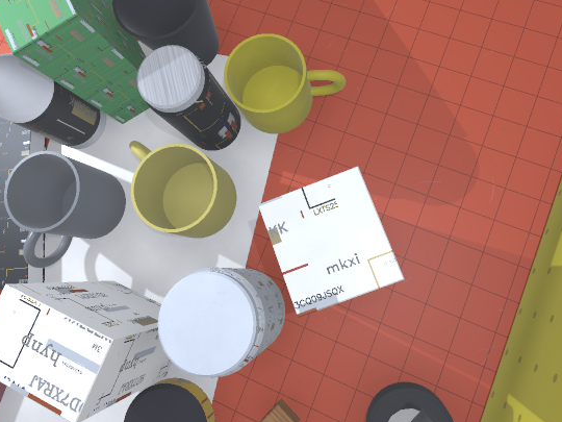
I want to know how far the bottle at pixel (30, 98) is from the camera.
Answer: roughly 0.460 m
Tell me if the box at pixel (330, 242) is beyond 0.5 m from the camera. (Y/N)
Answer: N
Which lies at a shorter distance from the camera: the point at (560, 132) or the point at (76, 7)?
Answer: the point at (76, 7)
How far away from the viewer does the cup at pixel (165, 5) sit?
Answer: roughly 0.547 m
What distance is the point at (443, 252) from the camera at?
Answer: roughly 0.520 m
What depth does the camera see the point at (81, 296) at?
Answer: roughly 0.447 m
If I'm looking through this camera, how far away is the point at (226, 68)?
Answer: roughly 0.493 m
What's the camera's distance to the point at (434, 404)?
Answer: roughly 0.473 m
